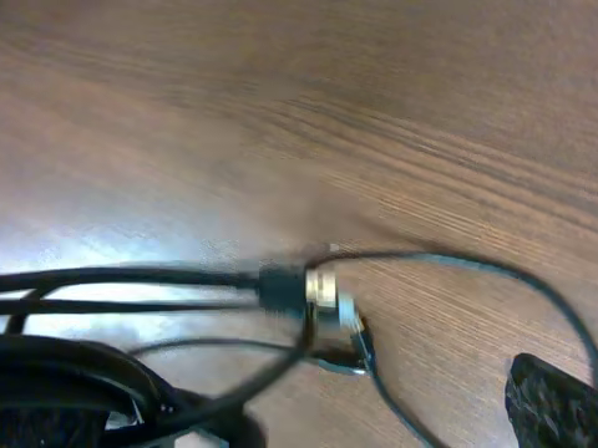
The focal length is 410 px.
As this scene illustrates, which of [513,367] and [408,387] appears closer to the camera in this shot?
[513,367]

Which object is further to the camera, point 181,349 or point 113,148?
point 113,148

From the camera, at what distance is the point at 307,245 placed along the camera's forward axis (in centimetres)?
31.0

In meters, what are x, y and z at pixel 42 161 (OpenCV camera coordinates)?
(-0.282, -0.069, 0.454)

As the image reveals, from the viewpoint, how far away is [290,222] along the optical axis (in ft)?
1.043

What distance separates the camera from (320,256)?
30.5 cm

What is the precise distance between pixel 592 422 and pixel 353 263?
22.9 centimetres

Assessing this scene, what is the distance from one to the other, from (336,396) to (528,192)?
7.49 inches

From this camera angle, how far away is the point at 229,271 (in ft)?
1.107

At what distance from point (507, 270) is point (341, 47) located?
0.206 m

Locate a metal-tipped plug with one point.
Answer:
(325, 305)

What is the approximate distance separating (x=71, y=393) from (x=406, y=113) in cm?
26.7

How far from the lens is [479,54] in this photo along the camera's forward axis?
0.272 meters

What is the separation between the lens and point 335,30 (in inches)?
12.60

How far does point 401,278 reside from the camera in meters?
0.278

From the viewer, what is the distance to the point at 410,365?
0.269 meters

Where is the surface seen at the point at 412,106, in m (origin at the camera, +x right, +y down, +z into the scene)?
(0.082, -0.085, 0.287)
